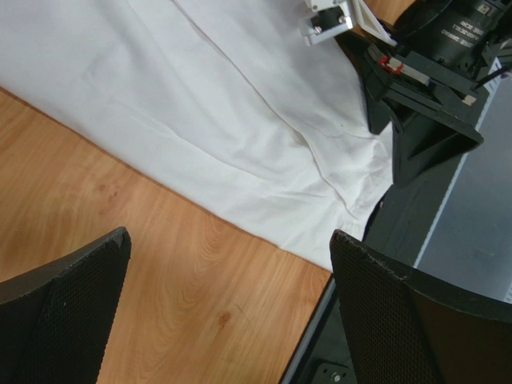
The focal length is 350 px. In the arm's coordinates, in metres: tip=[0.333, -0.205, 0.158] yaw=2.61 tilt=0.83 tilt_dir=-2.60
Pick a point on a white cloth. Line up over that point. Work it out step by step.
White cloth: at (189, 81)
Where the gripper would land: (144, 191)
Offset right in the picture ≈ 0.038 m
Offset up in the picture ≈ 0.087 m
Picture right, in the arm's axes = (cos(yaw), sin(yaw)) = (cos(2.61), sin(2.61)) = (-0.862, 0.507)
Picture up, in the arm's axes = (-sin(yaw), cos(yaw)) = (-0.507, -0.862)
Move = offset right × picture right + offset up × picture up = 0.038 × (-0.862, 0.507) + 0.087 × (-0.507, -0.862) = (-0.077, -0.056) m
Goal = tip + move = (0.333, -0.205) + (-0.077, -0.056) = (0.256, -0.261) m
Distance to move = √((-0.077)² + (-0.056)²) = 0.095 m
Already lined up (within 0.02 m)? 0.095 ≥ 0.02, so no
